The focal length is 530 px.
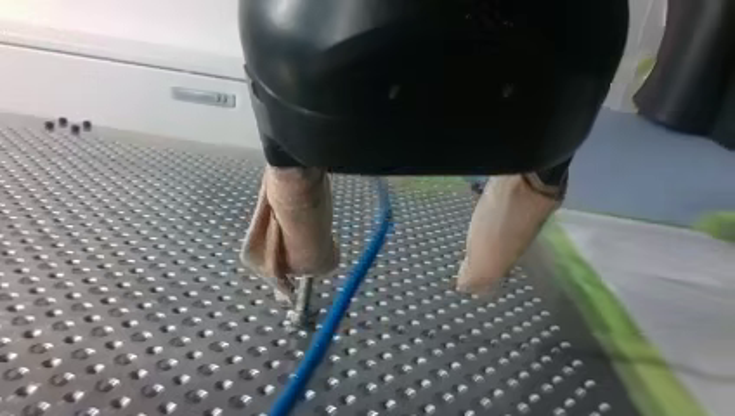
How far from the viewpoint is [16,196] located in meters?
0.418

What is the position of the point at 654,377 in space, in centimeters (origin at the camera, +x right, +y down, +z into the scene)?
(17.4, 9.5, 32.7)

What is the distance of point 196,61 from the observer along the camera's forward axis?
113.1 centimetres

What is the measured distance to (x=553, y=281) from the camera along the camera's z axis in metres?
0.439

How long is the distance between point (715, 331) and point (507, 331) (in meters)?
0.190

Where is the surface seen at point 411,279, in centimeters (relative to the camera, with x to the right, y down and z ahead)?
(2.9, 4.2, 39.6)

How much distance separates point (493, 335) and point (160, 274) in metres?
0.218

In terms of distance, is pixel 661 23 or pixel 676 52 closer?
pixel 676 52

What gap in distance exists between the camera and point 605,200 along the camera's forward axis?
2.538ft

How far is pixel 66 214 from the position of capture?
40.3 centimetres

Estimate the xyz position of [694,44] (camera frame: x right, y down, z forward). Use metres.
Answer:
(0.637, -0.358, 1.047)

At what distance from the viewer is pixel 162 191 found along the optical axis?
0.484 m

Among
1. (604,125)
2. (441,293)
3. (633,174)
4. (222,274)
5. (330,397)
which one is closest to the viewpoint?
(330,397)

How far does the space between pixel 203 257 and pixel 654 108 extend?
1.078 m

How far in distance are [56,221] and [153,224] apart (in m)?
0.067

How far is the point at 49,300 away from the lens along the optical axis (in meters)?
0.295

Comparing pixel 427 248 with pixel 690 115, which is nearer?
pixel 427 248

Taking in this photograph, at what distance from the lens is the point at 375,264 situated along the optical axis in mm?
412

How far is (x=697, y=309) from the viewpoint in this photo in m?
0.447

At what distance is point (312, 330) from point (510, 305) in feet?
0.504

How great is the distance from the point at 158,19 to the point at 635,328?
1259 mm

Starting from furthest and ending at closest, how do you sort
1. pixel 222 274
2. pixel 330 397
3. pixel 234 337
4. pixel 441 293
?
pixel 441 293, pixel 222 274, pixel 234 337, pixel 330 397

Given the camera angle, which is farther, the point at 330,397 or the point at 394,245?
the point at 394,245
